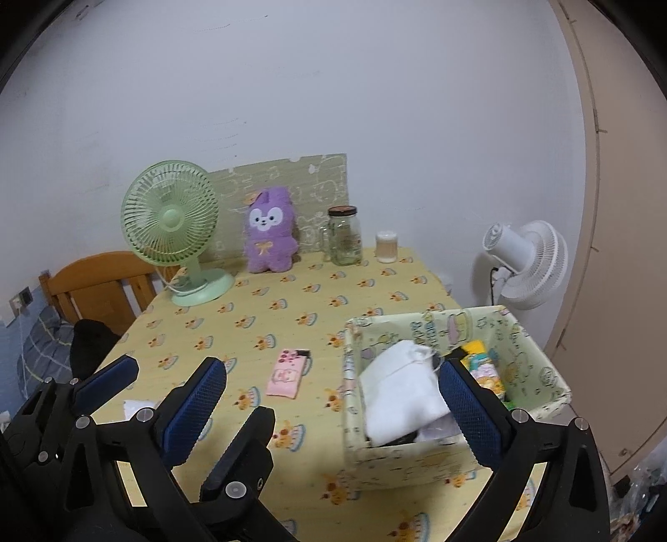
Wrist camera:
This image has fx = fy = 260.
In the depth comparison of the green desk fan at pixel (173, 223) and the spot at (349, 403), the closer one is the spot at (349, 403).
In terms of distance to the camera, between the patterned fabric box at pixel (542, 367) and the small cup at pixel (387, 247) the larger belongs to the small cup.
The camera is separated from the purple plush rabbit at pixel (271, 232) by 615 mm.
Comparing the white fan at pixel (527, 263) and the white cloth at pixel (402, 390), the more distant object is the white fan.
